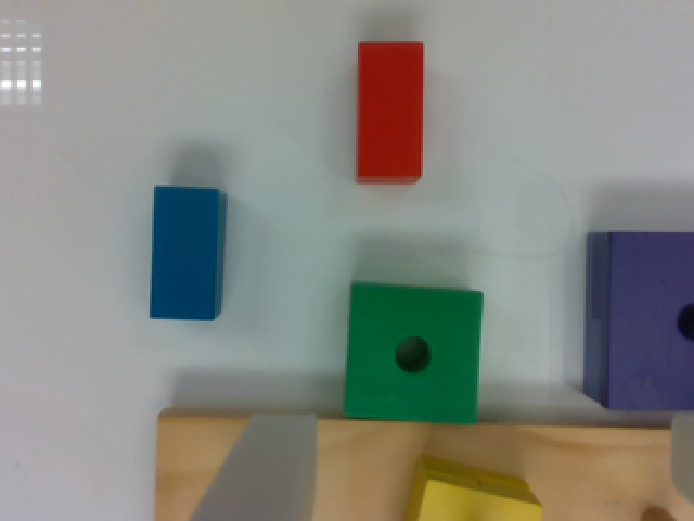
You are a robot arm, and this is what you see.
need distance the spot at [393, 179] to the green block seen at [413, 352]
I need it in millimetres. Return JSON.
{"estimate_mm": 79}
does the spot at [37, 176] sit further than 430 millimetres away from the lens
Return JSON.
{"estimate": false}
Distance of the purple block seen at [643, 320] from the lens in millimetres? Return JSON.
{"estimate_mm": 290}
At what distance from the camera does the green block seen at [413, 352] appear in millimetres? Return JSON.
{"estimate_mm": 304}
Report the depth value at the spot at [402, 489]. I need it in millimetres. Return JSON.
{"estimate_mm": 307}
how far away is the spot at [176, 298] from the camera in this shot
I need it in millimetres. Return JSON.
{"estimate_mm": 288}
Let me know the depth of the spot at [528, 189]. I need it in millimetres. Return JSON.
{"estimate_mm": 316}
